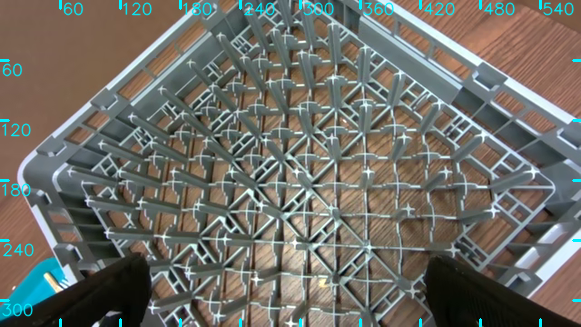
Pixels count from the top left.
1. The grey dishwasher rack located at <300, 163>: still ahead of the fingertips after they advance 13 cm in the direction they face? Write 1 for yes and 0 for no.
1
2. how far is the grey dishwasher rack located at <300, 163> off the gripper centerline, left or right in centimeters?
Right by 1.5 cm
